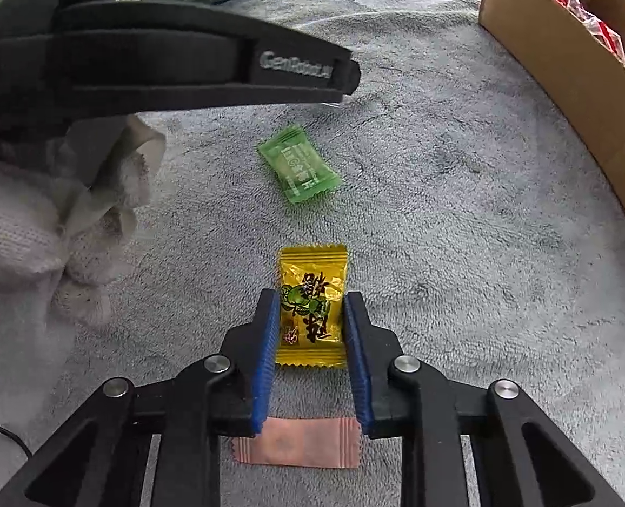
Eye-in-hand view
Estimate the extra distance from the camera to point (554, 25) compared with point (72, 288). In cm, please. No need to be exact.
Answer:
3
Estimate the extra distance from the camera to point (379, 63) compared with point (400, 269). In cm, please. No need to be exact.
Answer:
4
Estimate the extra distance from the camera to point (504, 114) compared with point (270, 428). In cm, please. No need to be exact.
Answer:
4
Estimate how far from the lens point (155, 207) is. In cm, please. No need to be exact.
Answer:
16
